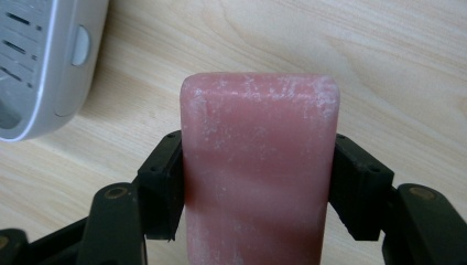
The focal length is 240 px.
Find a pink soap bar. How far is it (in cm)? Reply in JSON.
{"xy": [260, 117], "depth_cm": 7.0}
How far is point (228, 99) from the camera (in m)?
0.070
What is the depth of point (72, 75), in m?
0.136
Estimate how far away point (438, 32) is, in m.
0.138
